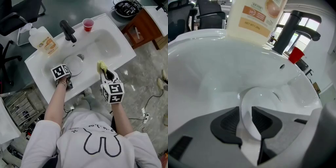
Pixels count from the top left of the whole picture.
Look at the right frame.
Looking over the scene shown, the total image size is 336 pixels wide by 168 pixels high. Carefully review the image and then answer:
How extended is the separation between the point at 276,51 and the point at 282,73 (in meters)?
0.089

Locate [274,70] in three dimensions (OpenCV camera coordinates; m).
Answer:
(0.075, -0.044, 0.154)

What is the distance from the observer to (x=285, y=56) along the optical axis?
0.718ft

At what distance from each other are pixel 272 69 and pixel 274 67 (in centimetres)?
1.1

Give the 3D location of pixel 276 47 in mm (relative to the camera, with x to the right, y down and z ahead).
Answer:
(89, -127, 146)

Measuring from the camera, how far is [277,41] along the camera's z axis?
0.450 ft

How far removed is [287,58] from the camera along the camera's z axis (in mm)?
228

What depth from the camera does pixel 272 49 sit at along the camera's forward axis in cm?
15.4

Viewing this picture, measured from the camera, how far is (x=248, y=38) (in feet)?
0.242

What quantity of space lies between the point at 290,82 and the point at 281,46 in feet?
0.799

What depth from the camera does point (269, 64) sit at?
13.1 centimetres

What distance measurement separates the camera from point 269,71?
149mm

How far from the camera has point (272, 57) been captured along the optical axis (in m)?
0.120

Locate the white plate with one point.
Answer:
(261,96)
